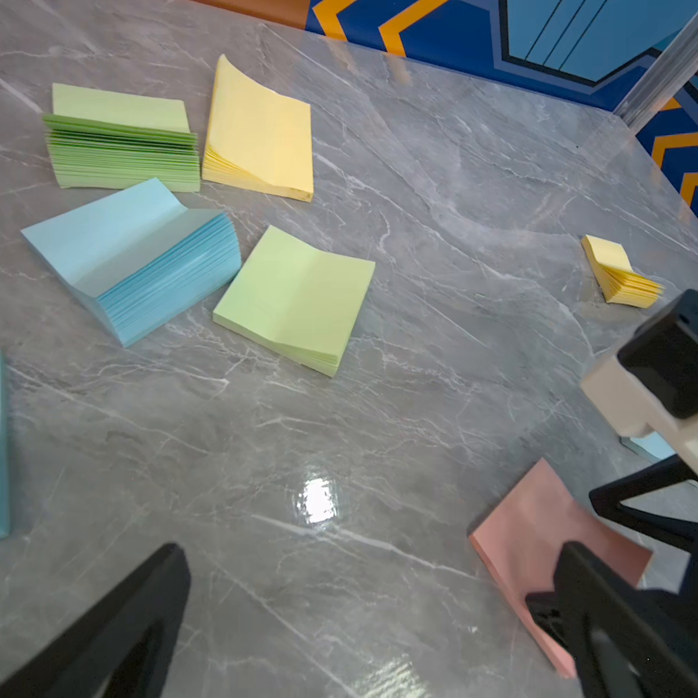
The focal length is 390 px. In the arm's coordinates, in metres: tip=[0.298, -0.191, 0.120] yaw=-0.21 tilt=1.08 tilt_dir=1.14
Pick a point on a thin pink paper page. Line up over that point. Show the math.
Thin pink paper page: at (536, 519)
Spot straight below the gripper: (286, 585)
Offset right in the picture ≈ 0.149 m
Offset up in the picture ≈ 0.035 m
Picture right, in the arm's axes = (cos(yaw), sin(yaw)) = (cos(-0.21), sin(-0.21)) = (0.978, -0.208)
Picture up, in the arm's axes = (-sin(yaw), cos(yaw)) = (0.208, 0.978)
Move = offset right * picture right + offset up * picture up = 0.149 * (0.978, -0.208) + 0.035 * (0.208, 0.978) = (0.153, 0.003) m
Goal = tip + move = (0.298, -0.191) + (0.153, 0.003) = (0.451, -0.188) m
Distance to move = sqrt(0.153^2 + 0.003^2) = 0.153 m
Already lined up (within 0.02 m)? 0.153 >= 0.02, so no
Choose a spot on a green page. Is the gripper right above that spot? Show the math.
Green page: at (78, 103)
Spot straight below the gripper: (286, 585)
Offset right in the picture ≈ -0.166 m
Offset up in the picture ≈ 0.245 m
Picture right, in the arm's axes = (cos(yaw), sin(yaw)) = (cos(-0.21), sin(-0.21)) = (0.978, -0.208)
Picture up, in the arm's axes = (-sin(yaw), cos(yaw)) = (0.208, 0.978)
Move = offset right * picture right + offset up * picture up = -0.166 * (0.978, -0.208) + 0.245 * (0.208, 0.978) = (-0.111, 0.274) m
Goal = tip + move = (0.298, -0.191) + (-0.111, 0.274) = (0.187, 0.083) m
Distance to move = sqrt((-0.111)^2 + 0.274^2) = 0.296 m
Lined up (within 0.02 m)? 0.296 >= 0.02, so no
